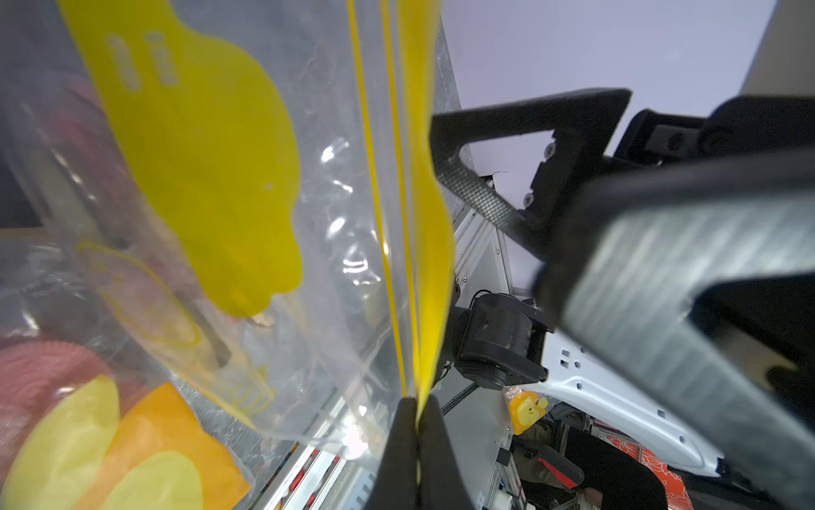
- lateral and vertical fingertip move to the ziploc bag at x=106, y=441: left: 4.9 in, down: 1.2 in
- fingertips to the ziploc bag at x=106, y=441 along approach axis: 0.4 in
